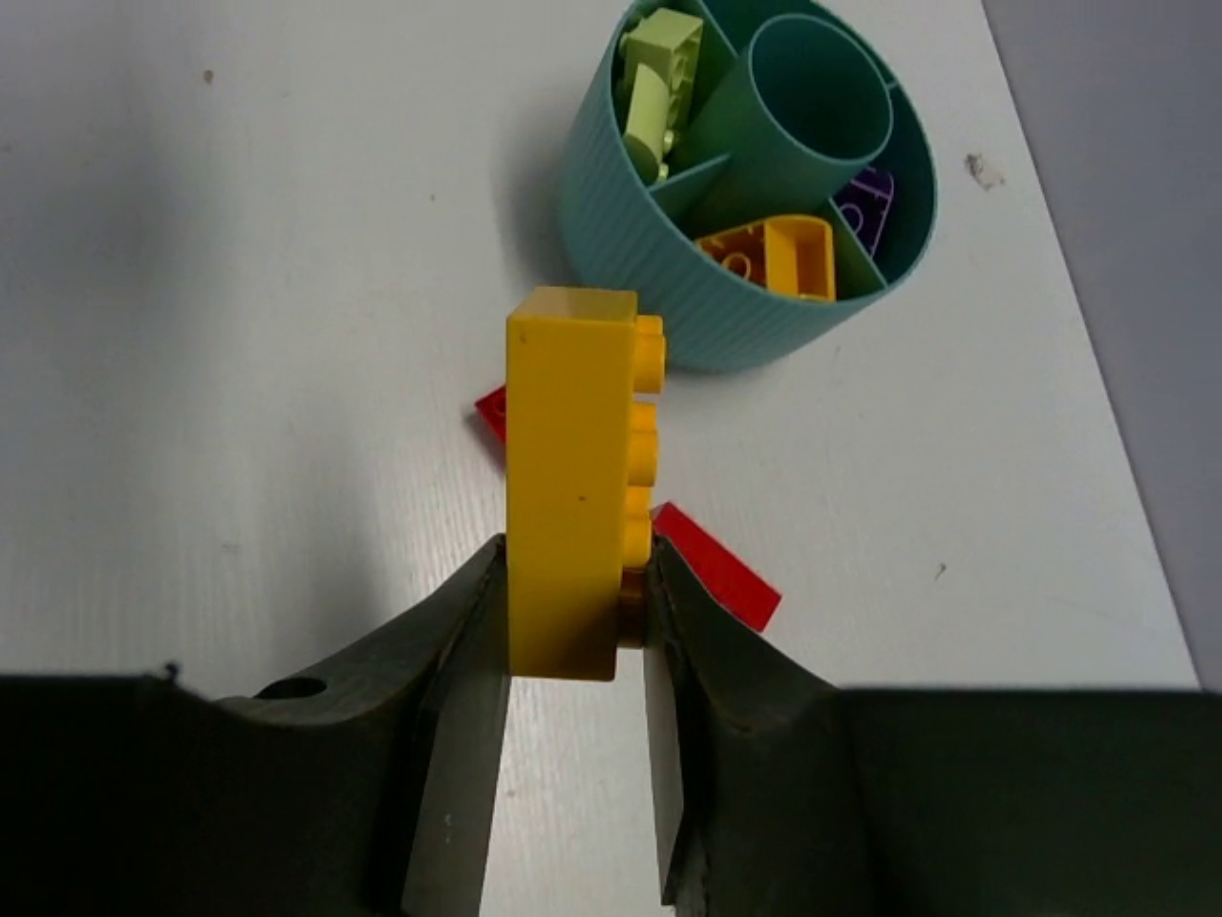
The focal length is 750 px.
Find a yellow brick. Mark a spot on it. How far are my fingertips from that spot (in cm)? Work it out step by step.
Where the fingertips would meet: at (579, 553), depth ≈ 14.9 cm
Yellow brick: at (579, 348), depth ≈ 11.2 cm
Forward = object depth - fingertip depth = 11.2 - 14.9 = -3.7 cm
Right of the fingertips ≈ 0.2 cm
Down from the fingertips ≈ -3.5 cm
Distance = √(forward² + right² + down²) = √((-3.7)² + 0.2² + (-3.5)²) = 5.1 cm
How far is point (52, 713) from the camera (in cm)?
3.3
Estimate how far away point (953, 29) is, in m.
0.50
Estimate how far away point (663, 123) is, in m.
0.27
